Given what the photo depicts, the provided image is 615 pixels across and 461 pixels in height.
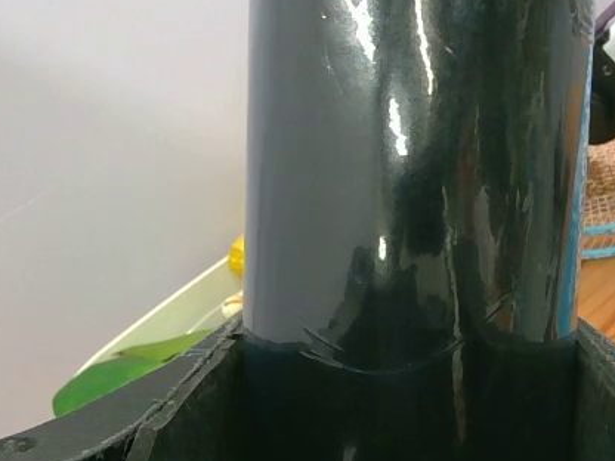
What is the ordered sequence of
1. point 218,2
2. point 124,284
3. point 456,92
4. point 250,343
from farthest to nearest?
point 124,284 > point 218,2 > point 250,343 > point 456,92

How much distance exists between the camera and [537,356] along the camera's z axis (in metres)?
0.10

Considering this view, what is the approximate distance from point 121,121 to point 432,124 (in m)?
0.63

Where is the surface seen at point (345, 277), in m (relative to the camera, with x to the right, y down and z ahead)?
(0.006, 0.007, 0.099)

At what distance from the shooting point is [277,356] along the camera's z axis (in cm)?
10.9

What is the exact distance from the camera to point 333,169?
99 mm

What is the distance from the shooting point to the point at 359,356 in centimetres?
9.9

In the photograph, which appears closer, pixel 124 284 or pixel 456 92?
pixel 456 92

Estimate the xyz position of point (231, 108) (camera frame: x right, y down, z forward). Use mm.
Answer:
(-78, -130, 710)

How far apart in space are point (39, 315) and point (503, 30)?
2.289ft

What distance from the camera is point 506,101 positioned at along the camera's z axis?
94 millimetres

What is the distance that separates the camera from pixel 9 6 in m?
0.63

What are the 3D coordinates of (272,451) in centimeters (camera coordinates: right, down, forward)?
(-0.6, 3.8, 11.2)

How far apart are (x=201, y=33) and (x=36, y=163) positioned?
20.5cm

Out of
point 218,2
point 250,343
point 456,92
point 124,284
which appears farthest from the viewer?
point 124,284

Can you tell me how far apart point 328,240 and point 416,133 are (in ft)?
0.07

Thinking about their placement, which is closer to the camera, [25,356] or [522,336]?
[522,336]

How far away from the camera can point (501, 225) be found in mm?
95

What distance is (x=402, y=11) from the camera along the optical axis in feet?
0.30

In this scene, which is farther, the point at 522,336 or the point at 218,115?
the point at 218,115

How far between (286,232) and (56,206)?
0.63m

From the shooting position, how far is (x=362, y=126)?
3.78 inches
